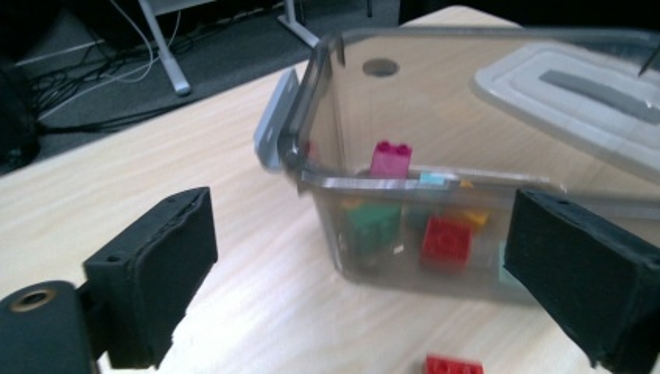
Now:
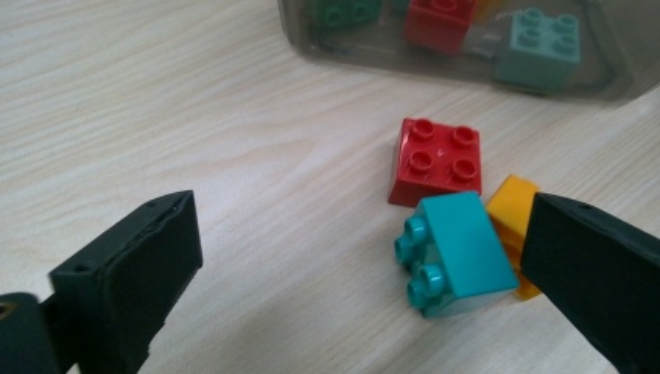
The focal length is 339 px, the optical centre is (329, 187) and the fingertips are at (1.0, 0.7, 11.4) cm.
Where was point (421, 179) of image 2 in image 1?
out of view
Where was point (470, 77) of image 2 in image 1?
[473, 293]
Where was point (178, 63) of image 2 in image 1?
[257, 289]
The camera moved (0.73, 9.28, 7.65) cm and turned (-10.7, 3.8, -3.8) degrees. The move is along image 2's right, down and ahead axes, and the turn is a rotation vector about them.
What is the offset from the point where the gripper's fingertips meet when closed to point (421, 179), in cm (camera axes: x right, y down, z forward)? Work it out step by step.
In image 1: out of view, so can't triangulate
Estimated depth ~ 12.7 cm
Right of the camera = (x - centre x) * depth / focal length = (421 - 329) * 12.7 / 339 = 3.4 cm
Down from the camera = (y - centre y) * depth / focal length = (179 - 187) * 12.7 / 339 = -0.3 cm
From the fingertips = (right, down, depth) - fingertips = (3.4, -0.3, 12.7) - (1.0, 0.7, 11.4) = (2.4, -1.0, 1.3) cm
Between the fingers? no
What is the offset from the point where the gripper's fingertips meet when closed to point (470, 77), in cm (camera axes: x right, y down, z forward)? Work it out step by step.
In image 1: (473, 293)
Lens distortion: small
Corrected for the turn = (473, 293) rotated by (10.7, -3.8, 3.8) degrees = (437, 233)
Parallax in y = 233 - 77 = 156 px
Pixels from centre = 233 - 187 = 46 px
Depth = (focal length * move down - pixels from centre * move ahead) / parallax = (339 * 9.28 - 46 * 7.65) / 156 = (3145.92 - 351.9) / 156 = 2794.02 / 156 = 17.9 cm
Right of the camera = (x - centre x) * depth / focal length = (470 - 329) * 17.9 / 339 = 7.4 cm
Down from the camera = (y - centre y) * depth / focal length = (77 - 187) * 17.9 / 339 = -5.8 cm
From the fingertips = (right, down, depth) - fingertips = (7.4, -5.8, 17.9) - (1.0, 0.7, 11.4) = (6.4, -6.5, 6.5) cm
Between the fingers? no
